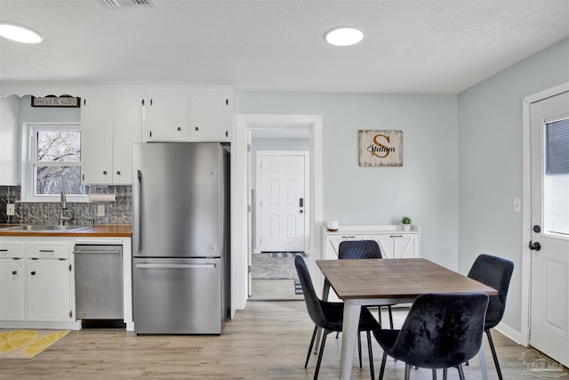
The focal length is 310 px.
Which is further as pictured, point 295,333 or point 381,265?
point 295,333

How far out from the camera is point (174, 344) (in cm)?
266

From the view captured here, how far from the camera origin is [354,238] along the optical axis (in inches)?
129

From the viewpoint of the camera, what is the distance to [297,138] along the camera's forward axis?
627 centimetres

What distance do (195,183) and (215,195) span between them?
0.21 metres

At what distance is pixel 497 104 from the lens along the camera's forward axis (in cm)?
294

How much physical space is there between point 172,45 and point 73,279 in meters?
2.26

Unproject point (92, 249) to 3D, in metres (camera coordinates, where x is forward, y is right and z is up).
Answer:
(2.86, -1.76, -0.54)

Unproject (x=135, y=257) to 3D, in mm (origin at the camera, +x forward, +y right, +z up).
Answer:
(2791, -1325, -601)

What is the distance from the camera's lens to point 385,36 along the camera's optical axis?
7.28 feet

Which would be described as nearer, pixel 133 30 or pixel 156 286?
pixel 133 30

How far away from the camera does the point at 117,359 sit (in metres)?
2.43

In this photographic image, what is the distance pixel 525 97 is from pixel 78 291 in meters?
4.24

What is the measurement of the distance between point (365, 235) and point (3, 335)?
3.49m

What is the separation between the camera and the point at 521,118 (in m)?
2.64

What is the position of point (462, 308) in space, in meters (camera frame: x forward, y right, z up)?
(1.42, 0.81, -0.54)

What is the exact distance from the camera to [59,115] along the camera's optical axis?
3.56 m

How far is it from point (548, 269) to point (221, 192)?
2.69m

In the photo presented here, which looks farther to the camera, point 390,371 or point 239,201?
point 239,201

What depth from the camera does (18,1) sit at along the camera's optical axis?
5.94ft

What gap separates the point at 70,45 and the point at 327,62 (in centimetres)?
202
